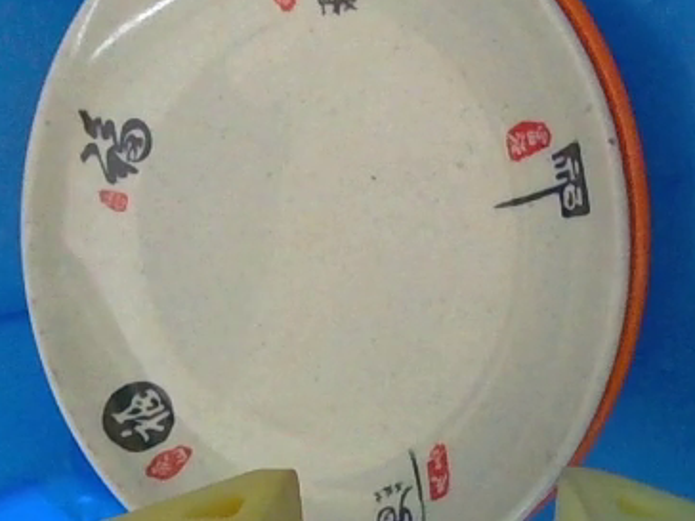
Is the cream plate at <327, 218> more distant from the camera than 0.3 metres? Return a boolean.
false
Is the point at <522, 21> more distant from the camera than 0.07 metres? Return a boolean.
true
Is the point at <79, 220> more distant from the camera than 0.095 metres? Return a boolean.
true
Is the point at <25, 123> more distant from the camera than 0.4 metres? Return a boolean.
false
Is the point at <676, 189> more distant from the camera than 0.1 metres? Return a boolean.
true
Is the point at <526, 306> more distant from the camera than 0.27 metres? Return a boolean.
false
